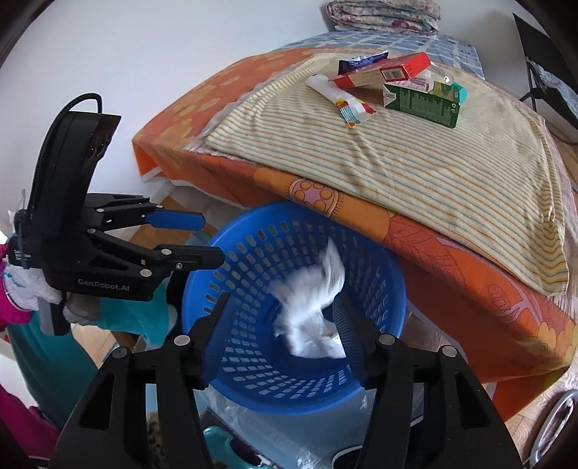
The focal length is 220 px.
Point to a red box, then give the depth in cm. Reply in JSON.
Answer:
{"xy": [390, 70], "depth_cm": 18.2}

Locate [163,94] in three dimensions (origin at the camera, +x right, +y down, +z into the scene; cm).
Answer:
(-47.1, -56.3, 63.4)

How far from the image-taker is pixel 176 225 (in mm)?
196

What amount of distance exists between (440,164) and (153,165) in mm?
884

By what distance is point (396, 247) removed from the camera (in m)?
0.167

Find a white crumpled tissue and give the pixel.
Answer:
[307, 318]

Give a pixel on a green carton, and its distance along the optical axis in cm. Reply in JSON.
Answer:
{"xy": [422, 102], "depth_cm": 20.0}

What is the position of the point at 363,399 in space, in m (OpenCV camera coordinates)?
(0.148, 0.299, 0.318)

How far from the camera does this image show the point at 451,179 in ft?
0.559

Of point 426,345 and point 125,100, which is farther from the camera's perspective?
point 125,100

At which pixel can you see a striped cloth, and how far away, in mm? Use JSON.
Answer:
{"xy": [433, 169], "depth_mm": 181}

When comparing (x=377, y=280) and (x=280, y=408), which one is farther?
(x=377, y=280)

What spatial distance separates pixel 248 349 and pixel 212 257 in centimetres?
24.1

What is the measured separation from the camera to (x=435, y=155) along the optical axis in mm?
187

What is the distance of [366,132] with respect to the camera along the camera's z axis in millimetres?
228

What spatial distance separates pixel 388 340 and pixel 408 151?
0.206 metres

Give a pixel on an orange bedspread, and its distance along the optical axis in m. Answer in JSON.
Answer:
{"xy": [451, 252], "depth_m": 0.146}

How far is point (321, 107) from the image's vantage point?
27.7 cm

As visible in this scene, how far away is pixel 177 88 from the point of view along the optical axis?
2.170ft

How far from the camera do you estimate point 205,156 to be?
31.0 centimetres

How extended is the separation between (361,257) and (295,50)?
0.790m

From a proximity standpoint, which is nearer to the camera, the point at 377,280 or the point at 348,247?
the point at 377,280

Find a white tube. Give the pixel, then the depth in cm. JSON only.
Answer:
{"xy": [331, 88], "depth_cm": 28.1}
